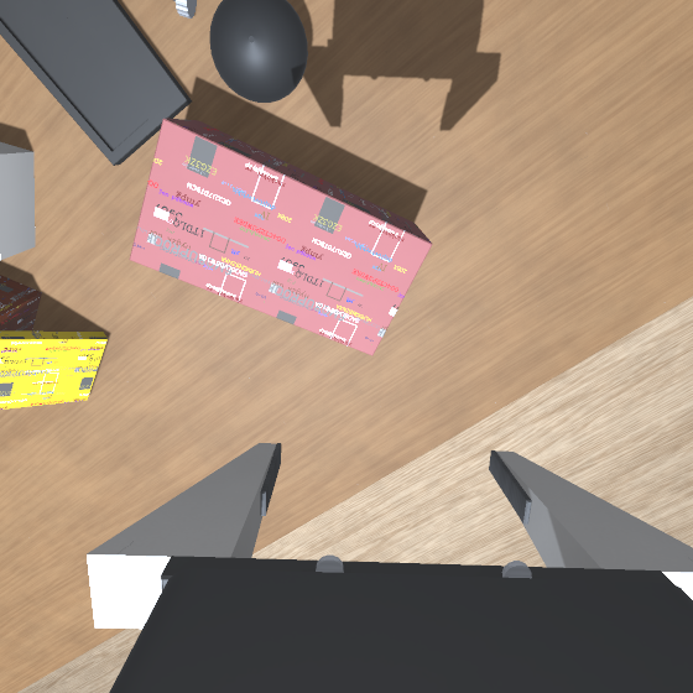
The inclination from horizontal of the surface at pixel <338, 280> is 0°.
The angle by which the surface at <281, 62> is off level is 39°.
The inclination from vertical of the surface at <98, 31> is 90°.
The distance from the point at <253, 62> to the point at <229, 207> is 3.6 inches.
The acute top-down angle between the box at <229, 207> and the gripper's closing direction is 22°.
